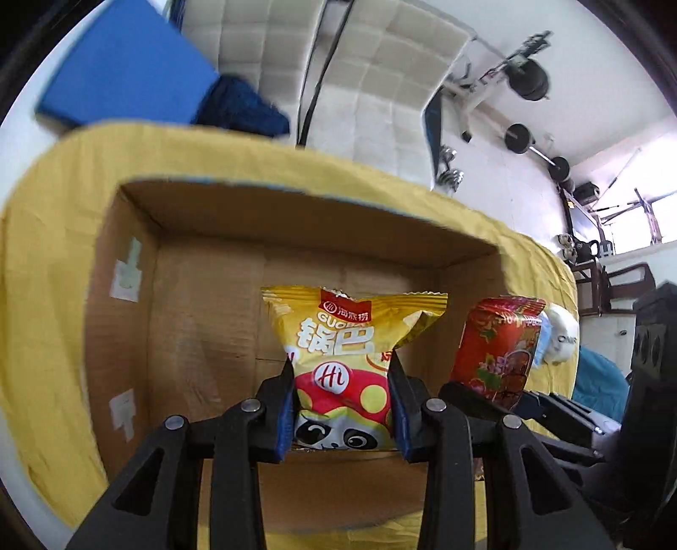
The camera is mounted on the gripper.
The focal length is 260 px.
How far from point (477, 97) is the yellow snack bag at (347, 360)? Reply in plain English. Approximately 220.3 cm.
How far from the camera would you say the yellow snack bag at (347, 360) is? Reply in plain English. Somewhere near 8.9 cm.
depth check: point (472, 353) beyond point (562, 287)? no
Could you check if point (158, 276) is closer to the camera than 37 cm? yes
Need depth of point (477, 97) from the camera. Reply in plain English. It's about 137.0 cm away.
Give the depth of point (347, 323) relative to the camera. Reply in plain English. Approximately 9.9 cm.
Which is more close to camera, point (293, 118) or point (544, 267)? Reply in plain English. Point (544, 267) is in front.
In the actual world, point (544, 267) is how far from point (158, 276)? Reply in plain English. I'd say 63.5 cm.
